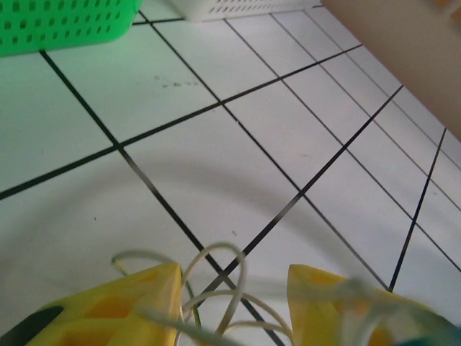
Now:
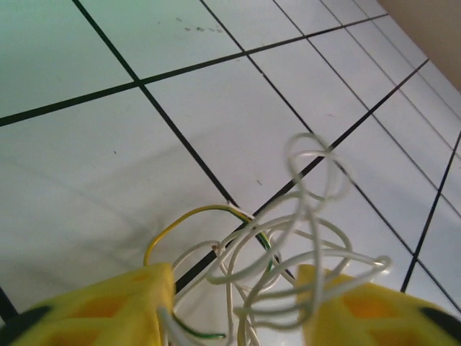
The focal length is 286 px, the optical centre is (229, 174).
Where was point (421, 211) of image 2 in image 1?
[395, 243]
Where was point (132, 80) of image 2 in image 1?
[111, 144]
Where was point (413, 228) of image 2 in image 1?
[387, 261]
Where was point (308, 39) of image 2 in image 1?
[283, 80]
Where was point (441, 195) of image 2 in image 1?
[416, 224]
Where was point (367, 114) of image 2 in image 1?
[341, 150]
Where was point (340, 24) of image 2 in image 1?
[314, 60]
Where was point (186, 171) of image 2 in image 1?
[164, 230]
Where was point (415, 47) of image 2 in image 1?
[389, 75]
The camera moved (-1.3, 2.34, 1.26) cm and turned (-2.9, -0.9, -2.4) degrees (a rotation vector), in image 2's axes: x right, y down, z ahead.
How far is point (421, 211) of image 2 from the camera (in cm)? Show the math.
In image 1: (395, 243)
Lens distortion: small
Without the rotation = (395, 243) rotated by (2.9, 0.9, 2.4) degrees = (396, 235)
Parallax in x = 396 − 421 = -25 px
Pixels from centre = 396 − 229 = 167 px
Depth = (focal length × move right − pixels from centre × move ahead) ÷ parallax = (286 × (-1.3) − 167 × 1.26) ÷ (-25) = (-371.8 − 210.42) ÷ (-25) = -582.22 ÷ (-25) = 23.3 cm
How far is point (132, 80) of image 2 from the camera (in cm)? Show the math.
In image 1: (111, 144)
Lens distortion: small
Without the rotation = (111, 144) rotated by (2.9, 0.9, 2.4) degrees = (117, 125)
Parallax in y = 125 − 80 = 45 px
Pixels from centre = 125 − 174 = -49 px
Depth = (focal length × move down − pixels from centre × move ahead) ÷ parallax = (286 × 2.34 − (-49) × 1.26) ÷ 45 = (669.24 − (-61.74)) ÷ 45 = 730.98 ÷ 45 = 16.2 cm
